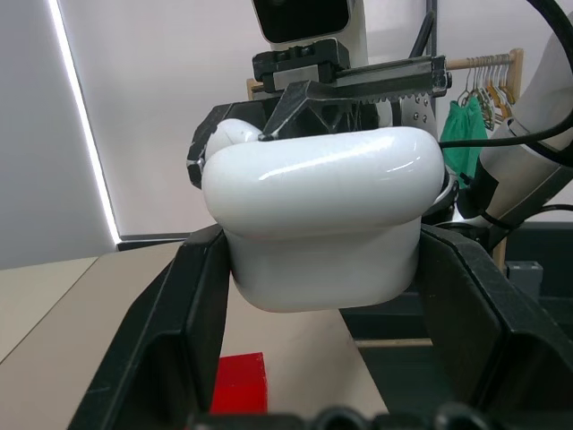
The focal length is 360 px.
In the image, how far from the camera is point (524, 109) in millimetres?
283

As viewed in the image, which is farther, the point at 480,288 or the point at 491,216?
the point at 491,216

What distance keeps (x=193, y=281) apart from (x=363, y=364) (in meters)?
0.289

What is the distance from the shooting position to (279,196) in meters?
0.072

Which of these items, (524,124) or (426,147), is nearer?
(426,147)

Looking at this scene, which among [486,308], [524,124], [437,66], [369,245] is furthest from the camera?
[524,124]

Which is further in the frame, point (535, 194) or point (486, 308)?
point (535, 194)

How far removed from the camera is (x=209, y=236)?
8.9 cm

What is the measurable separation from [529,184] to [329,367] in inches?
9.23

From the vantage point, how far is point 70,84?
112.2cm

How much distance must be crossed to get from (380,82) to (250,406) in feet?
0.865

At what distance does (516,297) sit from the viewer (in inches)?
2.47

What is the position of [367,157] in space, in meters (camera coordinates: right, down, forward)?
(0.016, -0.012, 0.072)

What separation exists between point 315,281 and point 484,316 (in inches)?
1.53

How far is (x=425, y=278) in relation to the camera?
89 millimetres

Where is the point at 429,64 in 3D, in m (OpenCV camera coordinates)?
(0.050, -0.053, 0.123)

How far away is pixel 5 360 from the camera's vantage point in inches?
15.67

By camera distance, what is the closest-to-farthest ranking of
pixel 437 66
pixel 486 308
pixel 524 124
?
pixel 486 308 < pixel 437 66 < pixel 524 124

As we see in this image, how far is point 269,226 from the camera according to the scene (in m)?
0.076

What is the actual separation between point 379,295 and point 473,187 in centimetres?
29.9

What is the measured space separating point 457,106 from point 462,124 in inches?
1.94

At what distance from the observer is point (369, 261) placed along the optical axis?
0.281ft

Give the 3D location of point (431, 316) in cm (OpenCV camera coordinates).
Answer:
(3.4, 2.4, 8.4)
